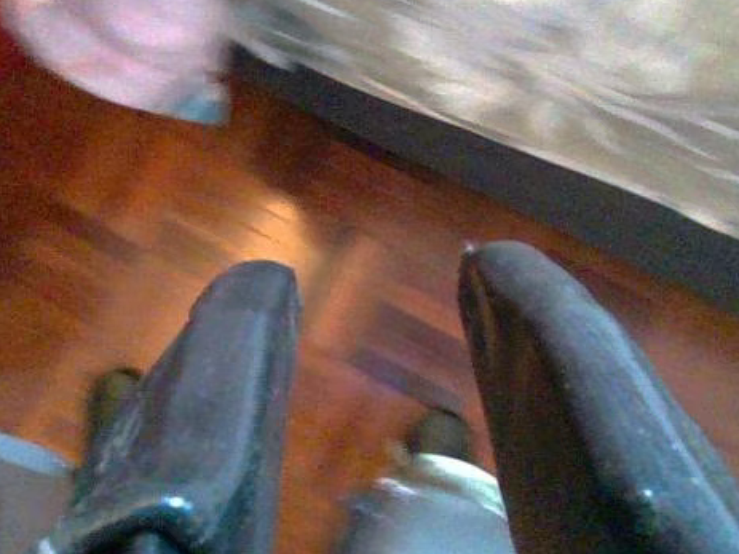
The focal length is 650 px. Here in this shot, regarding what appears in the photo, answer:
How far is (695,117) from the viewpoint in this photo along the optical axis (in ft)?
1.14

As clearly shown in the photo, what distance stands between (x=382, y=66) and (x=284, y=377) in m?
0.40

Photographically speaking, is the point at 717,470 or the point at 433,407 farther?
the point at 433,407

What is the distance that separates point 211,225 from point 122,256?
0.12 m

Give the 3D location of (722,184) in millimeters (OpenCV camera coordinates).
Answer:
(223, -59, 404)

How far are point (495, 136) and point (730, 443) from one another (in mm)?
457

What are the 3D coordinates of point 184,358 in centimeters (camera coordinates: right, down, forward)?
(-2.0, 0.9, 6.7)

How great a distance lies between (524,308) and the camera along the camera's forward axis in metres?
0.08

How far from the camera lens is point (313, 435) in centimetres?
68.7

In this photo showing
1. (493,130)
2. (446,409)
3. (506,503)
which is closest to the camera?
(506,503)

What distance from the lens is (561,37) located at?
33.2 cm

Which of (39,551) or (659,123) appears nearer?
(39,551)

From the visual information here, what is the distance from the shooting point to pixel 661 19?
29.5 cm

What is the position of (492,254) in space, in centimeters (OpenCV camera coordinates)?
(1.8, -0.3, 9.3)

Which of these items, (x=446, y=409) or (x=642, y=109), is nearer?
(x=642, y=109)

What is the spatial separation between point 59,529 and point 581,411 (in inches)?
2.01

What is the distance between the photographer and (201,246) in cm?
70.6

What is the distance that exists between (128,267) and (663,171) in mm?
573

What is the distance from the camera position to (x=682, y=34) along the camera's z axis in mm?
298

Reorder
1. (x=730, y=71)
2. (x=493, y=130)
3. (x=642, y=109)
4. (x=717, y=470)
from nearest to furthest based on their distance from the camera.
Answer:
(x=717, y=470)
(x=730, y=71)
(x=642, y=109)
(x=493, y=130)

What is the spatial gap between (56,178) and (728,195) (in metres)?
0.73

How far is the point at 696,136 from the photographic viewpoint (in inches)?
14.38

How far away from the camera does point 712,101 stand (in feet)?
1.08
